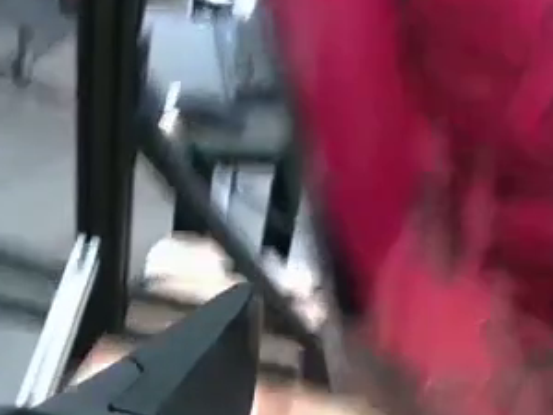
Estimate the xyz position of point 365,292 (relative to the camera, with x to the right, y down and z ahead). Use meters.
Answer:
(0.015, 0.014, 0.101)

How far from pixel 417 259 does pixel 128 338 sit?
524mm

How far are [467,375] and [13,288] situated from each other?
574 millimetres

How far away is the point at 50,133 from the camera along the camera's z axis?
8.047 feet

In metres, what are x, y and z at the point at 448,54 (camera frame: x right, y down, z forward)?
(0.026, -0.023, 0.087)

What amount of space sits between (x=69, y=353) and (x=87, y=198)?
129 mm

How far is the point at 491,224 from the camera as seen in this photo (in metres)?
0.094

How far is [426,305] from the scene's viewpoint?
0.326 ft

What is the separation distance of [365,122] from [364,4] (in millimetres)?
17

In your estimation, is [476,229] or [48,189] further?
[48,189]

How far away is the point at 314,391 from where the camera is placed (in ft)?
1.844

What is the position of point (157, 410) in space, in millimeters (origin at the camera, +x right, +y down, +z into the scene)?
(-12, 21, 65)

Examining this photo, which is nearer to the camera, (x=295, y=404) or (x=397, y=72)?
(x=397, y=72)

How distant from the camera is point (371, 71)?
0.292 ft

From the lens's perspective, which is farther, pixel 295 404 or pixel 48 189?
pixel 48 189

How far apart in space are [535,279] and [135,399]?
6.6cm

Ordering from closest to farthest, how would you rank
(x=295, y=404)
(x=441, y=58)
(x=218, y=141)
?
1. (x=441, y=58)
2. (x=295, y=404)
3. (x=218, y=141)

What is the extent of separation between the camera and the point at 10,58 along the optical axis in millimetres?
2888

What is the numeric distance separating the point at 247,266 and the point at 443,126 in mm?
431

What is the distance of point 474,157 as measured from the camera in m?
0.092

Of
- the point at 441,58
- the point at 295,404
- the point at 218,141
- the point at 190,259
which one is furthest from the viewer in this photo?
the point at 218,141

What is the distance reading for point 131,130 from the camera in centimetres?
47.2

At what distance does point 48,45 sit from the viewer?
2914mm
